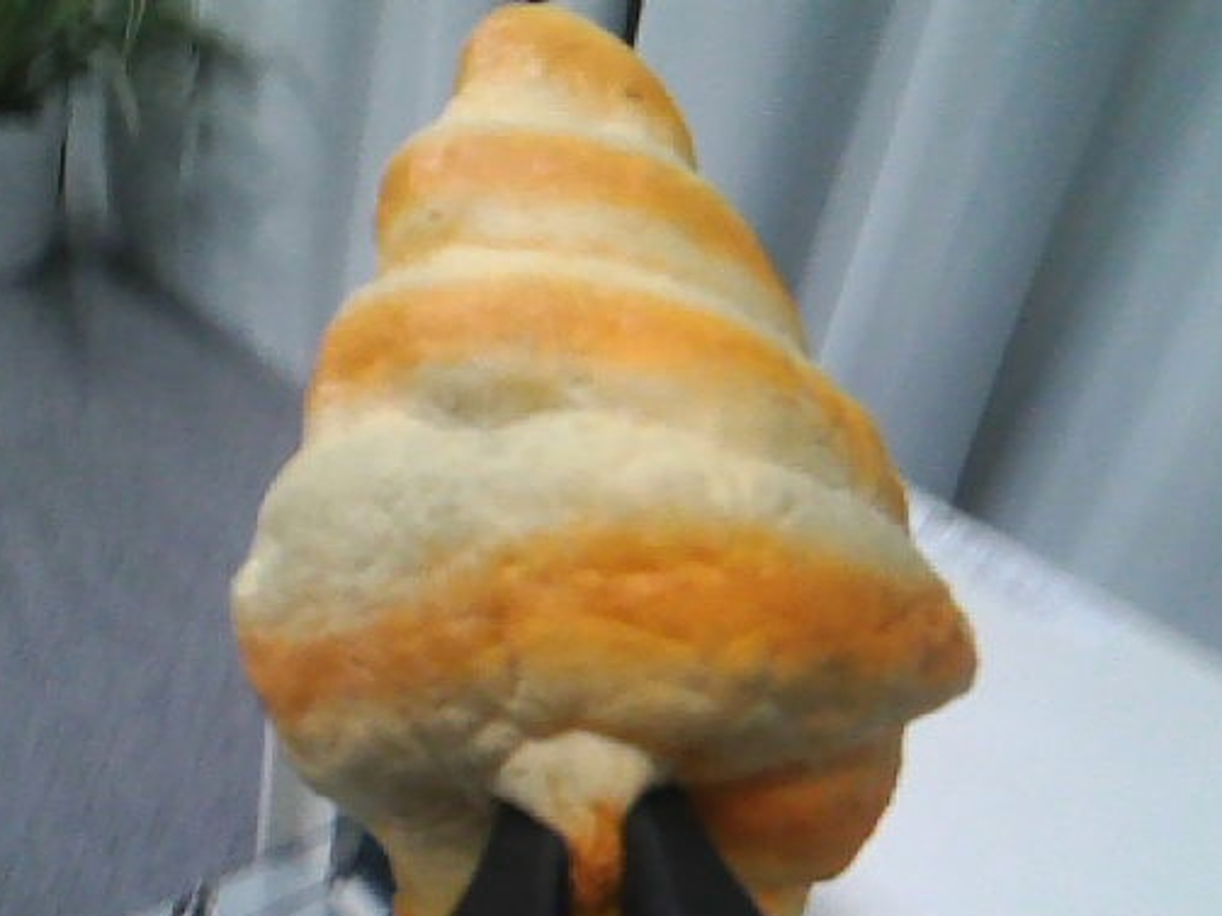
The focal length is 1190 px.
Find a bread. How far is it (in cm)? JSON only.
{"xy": [584, 552], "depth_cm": 10.1}
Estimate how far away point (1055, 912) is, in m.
0.252
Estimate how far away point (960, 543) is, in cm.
40.4
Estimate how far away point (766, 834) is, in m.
0.112
